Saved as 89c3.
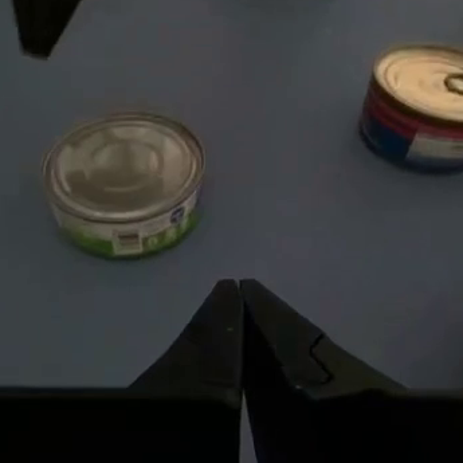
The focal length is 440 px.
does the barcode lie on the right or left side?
Left
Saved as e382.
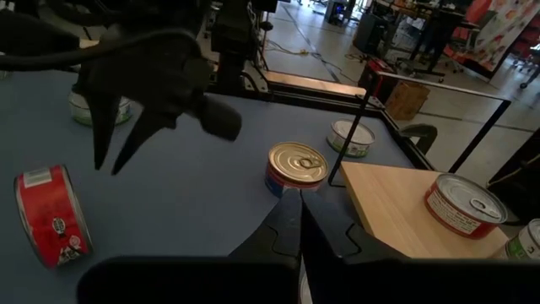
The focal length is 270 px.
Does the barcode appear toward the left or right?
Left
